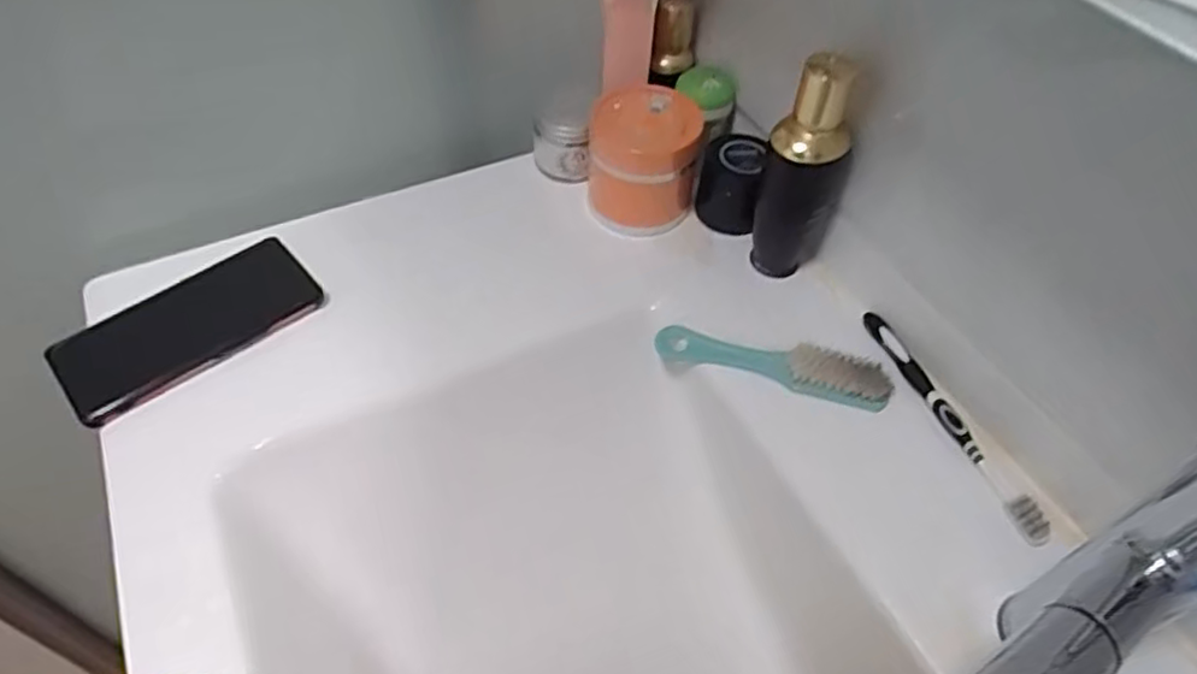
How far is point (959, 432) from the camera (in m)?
0.49
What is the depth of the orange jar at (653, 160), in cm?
60.9
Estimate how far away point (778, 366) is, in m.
0.52
